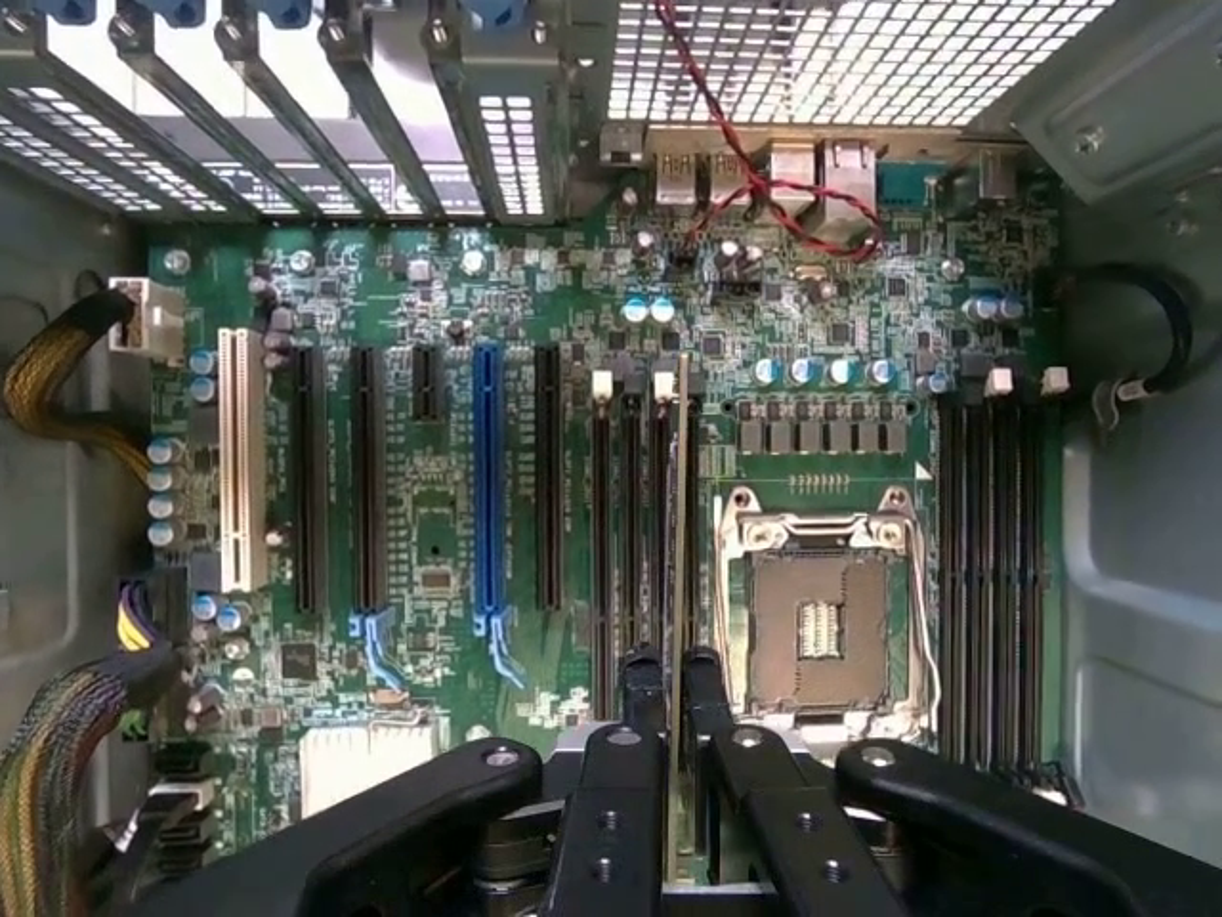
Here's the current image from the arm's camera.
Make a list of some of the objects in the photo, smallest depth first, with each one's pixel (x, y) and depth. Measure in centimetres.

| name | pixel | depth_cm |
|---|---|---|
| multicolored cable bundle | [42, 767] | 17.4 |
| multicolored cable bundle | [37, 375] | 18.7 |
| black cable | [1175, 308] | 21.8 |
| multicolored cable bundle | [136, 631] | 22.0 |
| black cable | [86, 283] | 23.4 |
| green motherboard | [468, 486] | 26.2 |

